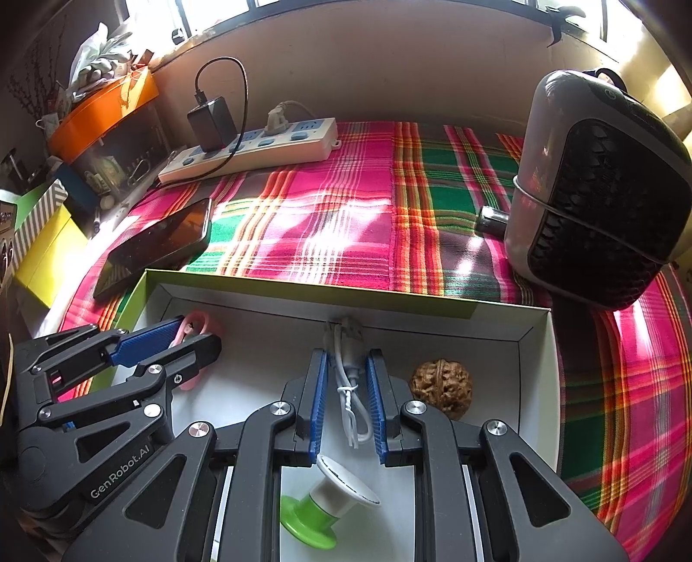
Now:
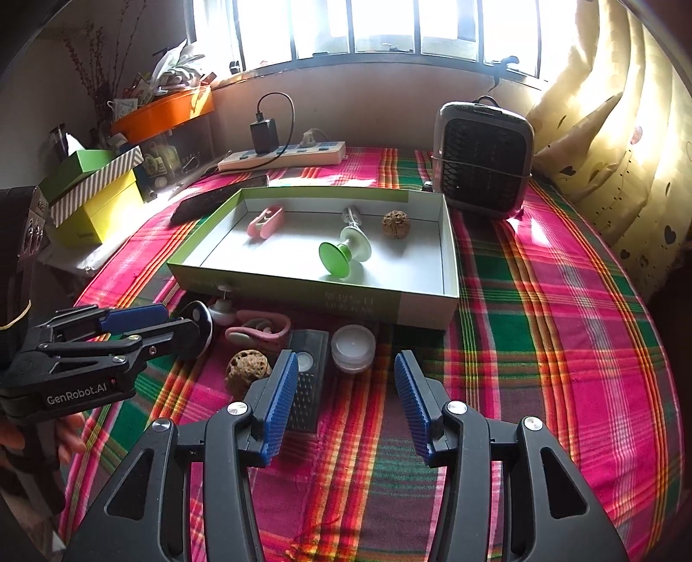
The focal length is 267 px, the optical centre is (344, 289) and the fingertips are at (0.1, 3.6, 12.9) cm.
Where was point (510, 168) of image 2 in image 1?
[653, 245]
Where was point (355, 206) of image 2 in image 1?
[353, 316]
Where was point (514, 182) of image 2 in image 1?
[650, 271]
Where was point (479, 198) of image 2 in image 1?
[587, 285]
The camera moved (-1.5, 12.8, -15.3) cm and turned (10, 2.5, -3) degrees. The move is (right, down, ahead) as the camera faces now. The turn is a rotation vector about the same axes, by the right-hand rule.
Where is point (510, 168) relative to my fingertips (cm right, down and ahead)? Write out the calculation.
In image 1: (653, 245)
Lens distortion: too large to triangulate
Depth by eye ≈ 22.5 cm
Right of the camera ≈ 17.9 cm
Down from the camera ≈ -13.1 cm
From the fingertips = (right, down, depth) − fingertips = (17.9, -13.1, 22.5) − (0.1, 3.6, 12.9) = (17.8, -16.7, 9.6) cm
Would closing now pinch that exact spot? no
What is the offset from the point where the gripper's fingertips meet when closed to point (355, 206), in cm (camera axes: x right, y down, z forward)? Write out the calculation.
In image 1: (353, 316)
Lens distortion: small
Without the rotation = (353, 316) rotated by (-10, -2.5, 3) degrees = (339, 365)
Parallax in y = 365 − 206 = 159 px
Pixels from centre = 365 − 289 = 76 px
Depth = (focal length × move down − pixels from centre × move ahead) ÷ parallax = (267 × 12.8 − 76 × (-15.3)) ÷ 159 = (3417.6 − (-1162.8)) ÷ 159 = 4580.4 ÷ 159 = 28.8 cm
Right of the camera ≈ 1.2 cm
Down from the camera ≈ -9.3 cm
From the fingertips = (right, down, depth) − fingertips = (1.2, -9.3, 28.8) − (0.1, 3.6, 12.9) = (1.1, -12.9, 15.9) cm
Would closing now pinch that exact spot? no
